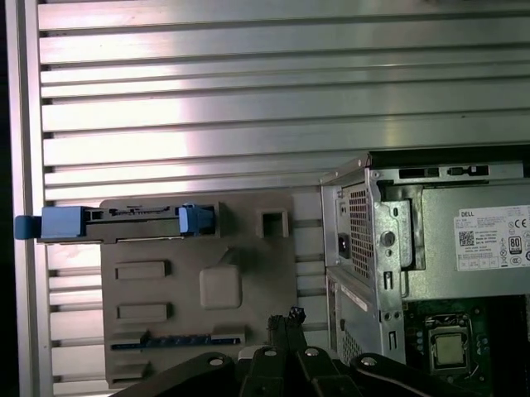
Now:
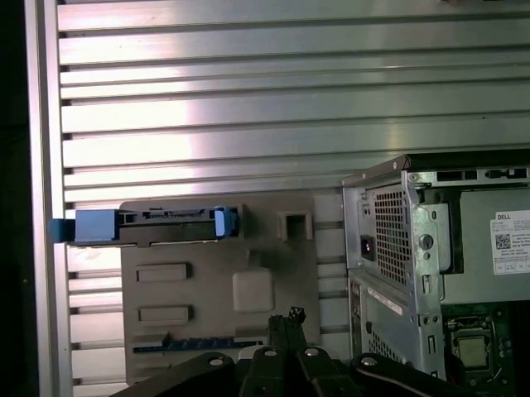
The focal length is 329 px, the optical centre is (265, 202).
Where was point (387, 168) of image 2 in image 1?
[354, 165]
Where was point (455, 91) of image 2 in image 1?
[435, 90]
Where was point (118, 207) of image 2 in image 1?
[98, 205]
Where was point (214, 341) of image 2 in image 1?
[192, 338]
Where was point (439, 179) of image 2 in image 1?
[401, 177]
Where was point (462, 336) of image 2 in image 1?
[439, 333]
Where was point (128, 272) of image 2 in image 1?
[107, 270]
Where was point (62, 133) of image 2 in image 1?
[43, 132]
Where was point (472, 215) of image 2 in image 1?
[436, 212]
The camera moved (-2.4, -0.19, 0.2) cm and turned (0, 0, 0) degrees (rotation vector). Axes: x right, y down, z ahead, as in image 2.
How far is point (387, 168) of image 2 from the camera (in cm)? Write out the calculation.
Match in image 1: (354, 165)
Lens distortion: small
Without the rotation = (354, 165) rotated by (0, 0, 0) degrees = (354, 165)
Disparity in x = 354 - 387 = -33 px
Pixels from centre = 354 - 265 = 89 px
Depth = (focal length * move right - pixels from centre * move ahead) / disparity = (329 * (-2.4) - 89 * 0.2) / (-33) = (-789.6 - 17.8) / (-33) = -807.4 / (-33) = 24.5 cm
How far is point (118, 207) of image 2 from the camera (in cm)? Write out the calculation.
Match in image 1: (98, 205)
Lens distortion: small
Without the rotation = (98, 205) rotated by (0, 0, 0) degrees = (98, 205)
Disparity in x = 98 - 118 = -20 px
Pixels from centre = 98 - 265 = -167 px
Depth = (focal length * move right - pixels from centre * move ahead) / disparity = (329 * (-2.4) - (-167) * 0.2) / (-20) = (-789.6 - (-33.4)) / (-20) = -756.2 / (-20) = 37.8 cm
